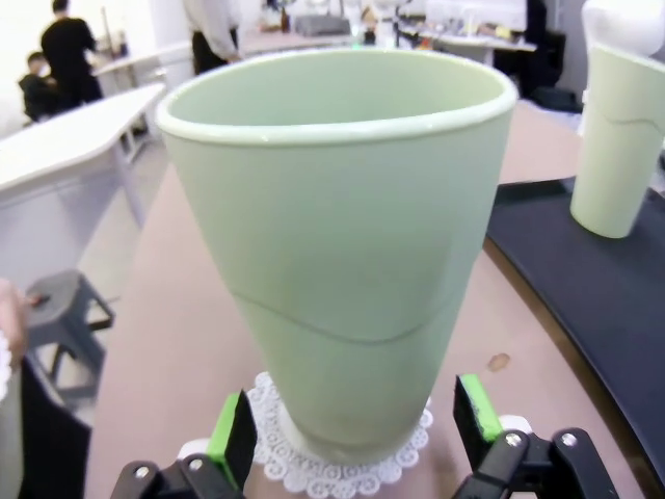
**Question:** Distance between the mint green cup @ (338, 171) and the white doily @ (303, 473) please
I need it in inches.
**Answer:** 6.0 in

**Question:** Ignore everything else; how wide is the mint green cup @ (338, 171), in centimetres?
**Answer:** The mint green cup @ (338, 171): about 6.9 cm.

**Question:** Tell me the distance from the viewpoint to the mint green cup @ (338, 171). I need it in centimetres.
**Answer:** Approximately 6.0 cm.

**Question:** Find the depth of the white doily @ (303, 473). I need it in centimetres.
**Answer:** That's 15.9 cm.

